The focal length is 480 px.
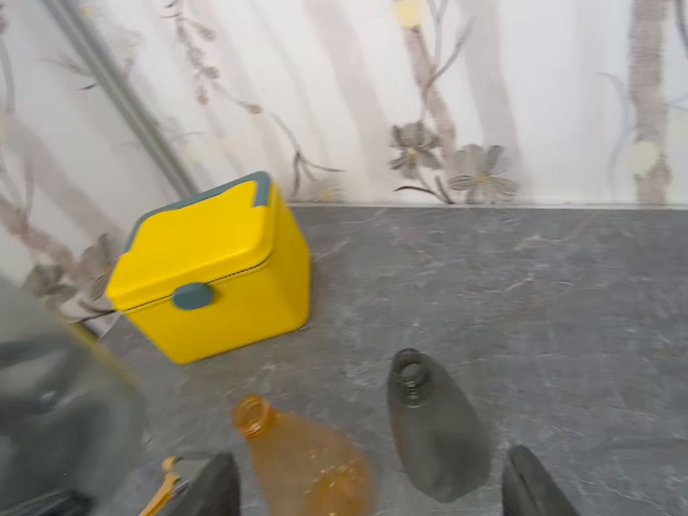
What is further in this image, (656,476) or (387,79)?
(387,79)

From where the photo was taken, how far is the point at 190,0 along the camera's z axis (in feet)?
2.160

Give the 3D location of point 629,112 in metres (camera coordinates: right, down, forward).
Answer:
(0.333, -0.159, 0.538)

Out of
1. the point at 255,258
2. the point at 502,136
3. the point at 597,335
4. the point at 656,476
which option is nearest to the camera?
the point at 656,476

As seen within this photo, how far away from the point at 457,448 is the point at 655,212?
36.7 centimetres

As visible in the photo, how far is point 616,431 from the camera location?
0.437m

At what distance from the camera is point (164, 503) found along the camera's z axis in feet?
1.827

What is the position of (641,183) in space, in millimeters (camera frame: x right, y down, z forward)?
(376, -89, 590)

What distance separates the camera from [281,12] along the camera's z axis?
2.033ft

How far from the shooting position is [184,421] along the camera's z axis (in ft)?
2.031

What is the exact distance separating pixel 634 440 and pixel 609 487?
0.152 ft

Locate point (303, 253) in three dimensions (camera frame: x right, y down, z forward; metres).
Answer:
(-0.054, -0.009, 0.688)

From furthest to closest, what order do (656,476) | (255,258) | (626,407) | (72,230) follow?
(72,230), (255,258), (626,407), (656,476)

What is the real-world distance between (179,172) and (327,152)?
13.75 inches

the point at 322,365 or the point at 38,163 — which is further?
the point at 38,163

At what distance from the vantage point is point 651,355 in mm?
463

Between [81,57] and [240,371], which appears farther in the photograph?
[81,57]

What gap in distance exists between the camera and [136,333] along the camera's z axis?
0.757 m

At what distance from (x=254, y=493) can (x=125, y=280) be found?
269 millimetres

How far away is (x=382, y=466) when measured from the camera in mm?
495

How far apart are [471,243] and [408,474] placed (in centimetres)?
29.5

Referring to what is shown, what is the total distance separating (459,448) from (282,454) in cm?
14.7

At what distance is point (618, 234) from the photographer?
55.9 cm
